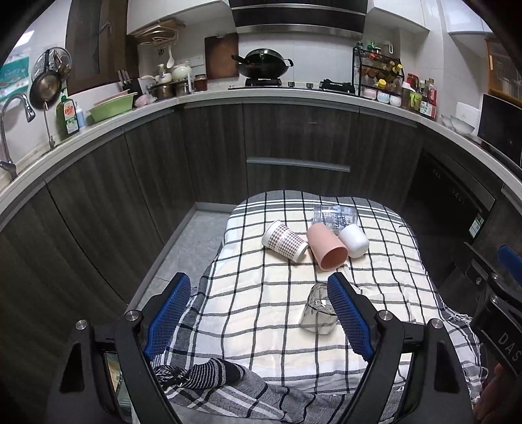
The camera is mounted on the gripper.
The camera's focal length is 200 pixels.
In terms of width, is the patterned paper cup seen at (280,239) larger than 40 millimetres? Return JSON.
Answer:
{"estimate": true}
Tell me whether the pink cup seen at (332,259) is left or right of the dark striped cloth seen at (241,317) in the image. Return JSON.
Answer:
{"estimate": "right"}
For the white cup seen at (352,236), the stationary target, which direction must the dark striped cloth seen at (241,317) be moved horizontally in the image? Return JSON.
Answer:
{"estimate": "right"}
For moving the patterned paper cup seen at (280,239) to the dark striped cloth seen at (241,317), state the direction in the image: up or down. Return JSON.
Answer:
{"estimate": "down"}
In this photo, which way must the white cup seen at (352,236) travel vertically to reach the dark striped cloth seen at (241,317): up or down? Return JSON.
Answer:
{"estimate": "down"}
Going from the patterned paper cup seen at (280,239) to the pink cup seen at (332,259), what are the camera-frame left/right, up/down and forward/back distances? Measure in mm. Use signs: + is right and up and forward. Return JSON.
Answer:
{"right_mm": 126, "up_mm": -50, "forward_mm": -2}
